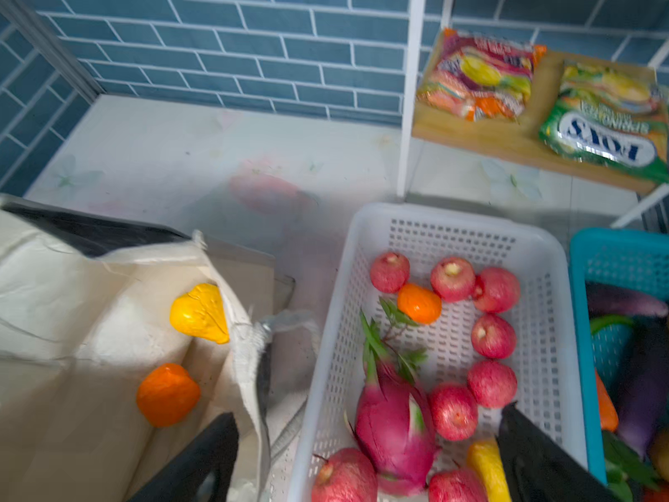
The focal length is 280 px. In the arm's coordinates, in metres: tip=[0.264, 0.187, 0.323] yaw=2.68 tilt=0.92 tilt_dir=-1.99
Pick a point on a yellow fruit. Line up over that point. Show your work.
Yellow fruit: at (201, 313)
Going straight down, the gripper lands at: (372, 413)
Gap right in the picture ~ -0.212 m
Gap up in the picture ~ 0.107 m
Picture right, in the arm's axes = (cos(yaw), sin(yaw)) = (cos(2.68), sin(2.68)) = (-0.895, 0.445)
Picture up, in the arm's axes = (-sin(yaw), cos(yaw)) = (-0.445, -0.895)
Move = gap right * picture right + gap up * picture up = -0.212 * (-0.895, 0.445) + 0.107 * (-0.445, -0.895) = (0.142, -0.190) m
New position = tip + move = (0.264, 0.187) + (0.142, -0.190) = (0.406, -0.003) m
Length of the move = sqrt(0.142**2 + (-0.190)**2) = 0.237 m
Lined up before moving (within 0.02 m)? 0.237 >= 0.02, so no
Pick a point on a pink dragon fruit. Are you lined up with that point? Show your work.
Pink dragon fruit: at (393, 417)
Going straight down, the gripper lands at: (372, 413)
Gap right in the picture ~ 0.022 m
Gap up in the picture ~ -0.005 m
Picture right, in the arm's axes = (cos(yaw), sin(yaw)) = (cos(2.68), sin(2.68)) = (-0.895, 0.445)
Picture up, in the arm's axes = (-sin(yaw), cos(yaw)) = (-0.445, -0.895)
Move = gap right * picture right + gap up * picture up = 0.022 * (-0.895, 0.445) + (-0.005) * (-0.445, -0.895) = (-0.017, 0.014) m
New position = tip + move = (0.264, 0.187) + (-0.017, 0.014) = (0.247, 0.201) m
Length of the move = sqrt((-0.017)**2 + 0.014**2) = 0.022 m
Lined up (within 0.02 m)? 0.022 >= 0.02, so no
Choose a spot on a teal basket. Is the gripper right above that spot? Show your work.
Teal basket: at (580, 260)
Going straight down, the gripper lands at: (372, 413)
Gap right in the picture ~ 0.256 m
Gap up in the picture ~ 0.151 m
Picture right, in the arm's axes = (cos(yaw), sin(yaw)) = (cos(2.68), sin(2.68)) = (-0.895, 0.445)
Picture up, in the arm's axes = (-sin(yaw), cos(yaw)) = (-0.445, -0.895)
Move = gap right * picture right + gap up * picture up = 0.256 * (-0.895, 0.445) + 0.151 * (-0.445, -0.895) = (-0.296, -0.021) m
New position = tip + move = (0.264, 0.187) + (-0.296, -0.021) = (-0.032, 0.166) m
Length of the move = sqrt((-0.296)**2 + (-0.021)**2) = 0.297 m
Lined up (within 0.02 m)? 0.297 >= 0.02, so no
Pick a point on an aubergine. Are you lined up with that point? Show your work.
Aubergine: at (645, 382)
Going straight down, the gripper lands at: (372, 413)
Gap right in the picture ~ 0.324 m
Gap up in the picture ~ 0.026 m
Picture right, in the arm's axes = (cos(yaw), sin(yaw)) = (cos(2.68), sin(2.68)) = (-0.895, 0.445)
Picture up, in the arm's axes = (-sin(yaw), cos(yaw)) = (-0.445, -0.895)
Move = gap right * picture right + gap up * picture up = 0.324 * (-0.895, 0.445) + 0.026 * (-0.445, -0.895) = (-0.302, 0.121) m
New position = tip + move = (0.264, 0.187) + (-0.302, 0.121) = (-0.038, 0.308) m
Length of the move = sqrt((-0.302)**2 + 0.121**2) = 0.325 m
Lined up (within 0.02 m)? 0.325 >= 0.02, so no
